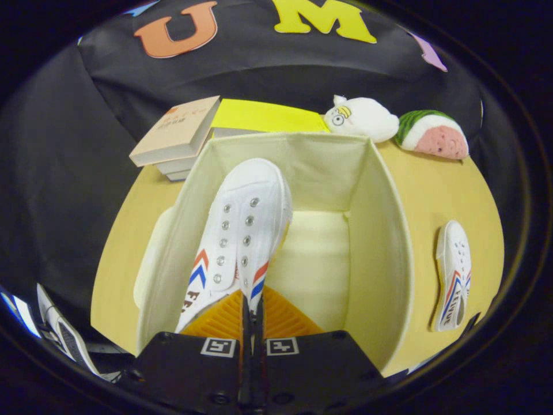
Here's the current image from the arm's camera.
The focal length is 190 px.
**Estimate the extra distance from the camera to point (336, 91) compared with point (314, 304).
1: 27.6 cm
2: 14.2 cm
3: 7.3 cm**
1

**Work out how far point (173, 189) is from the camera's viewpoint.
1: 18.7 cm
2: 37.2 cm**
2

**How far into the scene is point (399, 181), counting from the camera?
1: 24.4 cm
2: 34.9 cm**
2

